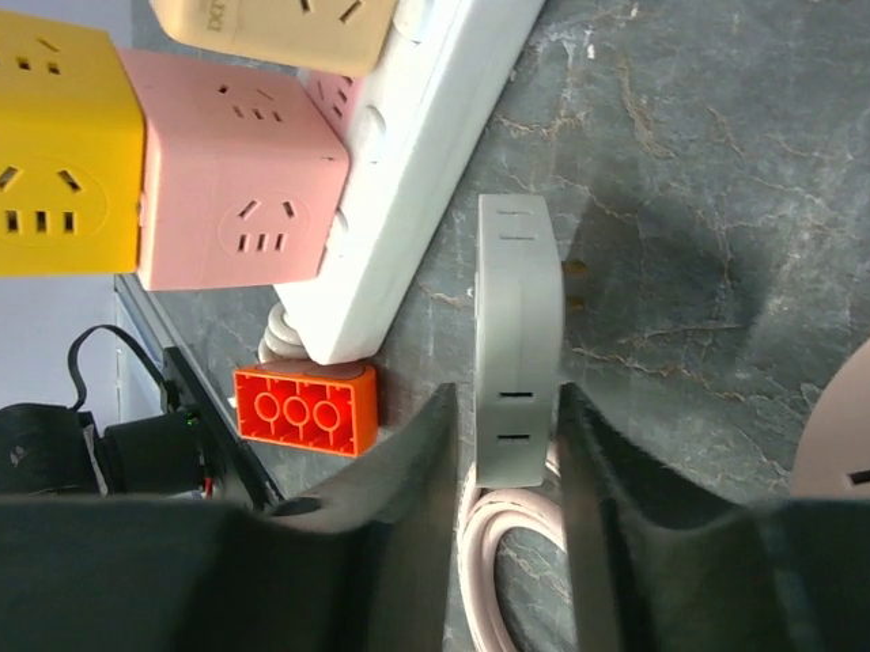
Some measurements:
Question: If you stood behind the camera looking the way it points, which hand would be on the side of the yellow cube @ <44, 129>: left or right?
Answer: Left.

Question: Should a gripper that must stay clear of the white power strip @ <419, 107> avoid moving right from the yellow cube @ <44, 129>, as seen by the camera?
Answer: Yes.

